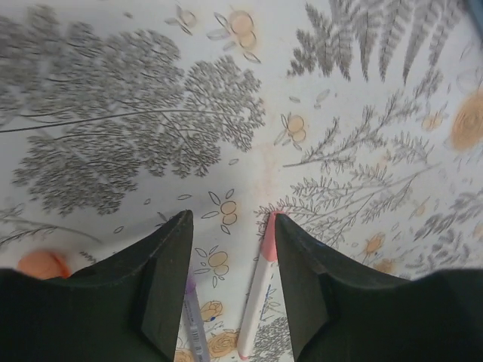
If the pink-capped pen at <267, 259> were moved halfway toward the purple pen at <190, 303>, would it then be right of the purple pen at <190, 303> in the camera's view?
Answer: yes
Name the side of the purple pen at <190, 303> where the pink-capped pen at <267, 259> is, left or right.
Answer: right
